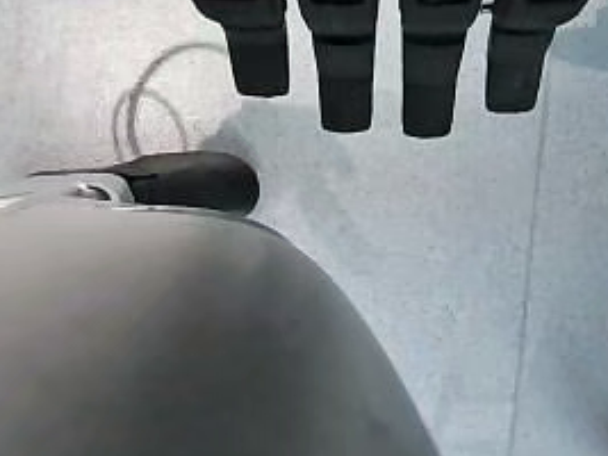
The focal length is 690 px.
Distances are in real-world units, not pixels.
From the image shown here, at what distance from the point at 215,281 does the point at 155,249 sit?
0.017 metres

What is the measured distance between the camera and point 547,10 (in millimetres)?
105

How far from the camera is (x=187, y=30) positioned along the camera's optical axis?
0.578 m

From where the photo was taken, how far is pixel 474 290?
2.011 ft

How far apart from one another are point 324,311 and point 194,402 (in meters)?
0.065

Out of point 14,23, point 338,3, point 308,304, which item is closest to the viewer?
point 338,3

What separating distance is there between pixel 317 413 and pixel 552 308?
0.559 metres

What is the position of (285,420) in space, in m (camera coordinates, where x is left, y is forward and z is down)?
(0.003, 0.112, 0.031)

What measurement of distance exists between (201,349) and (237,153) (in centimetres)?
46.1

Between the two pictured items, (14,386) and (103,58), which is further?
(103,58)

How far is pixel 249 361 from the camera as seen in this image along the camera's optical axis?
124mm

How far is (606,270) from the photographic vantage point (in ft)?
2.069

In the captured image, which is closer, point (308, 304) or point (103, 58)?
point (308, 304)

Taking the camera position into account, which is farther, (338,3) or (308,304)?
(308,304)

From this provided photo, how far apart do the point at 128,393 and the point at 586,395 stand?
63.3 centimetres

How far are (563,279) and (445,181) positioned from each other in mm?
152

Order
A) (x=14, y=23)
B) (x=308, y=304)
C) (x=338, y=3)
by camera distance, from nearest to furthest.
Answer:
(x=338, y=3)
(x=308, y=304)
(x=14, y=23)

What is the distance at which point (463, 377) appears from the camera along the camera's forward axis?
62.6cm

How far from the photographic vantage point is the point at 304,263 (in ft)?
0.612

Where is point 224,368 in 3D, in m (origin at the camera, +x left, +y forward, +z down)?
(0.013, 0.119, 0.023)

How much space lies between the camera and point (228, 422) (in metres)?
0.106

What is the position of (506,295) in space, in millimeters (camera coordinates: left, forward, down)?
(-186, 619, 62)

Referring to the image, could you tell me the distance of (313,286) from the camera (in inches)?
6.93
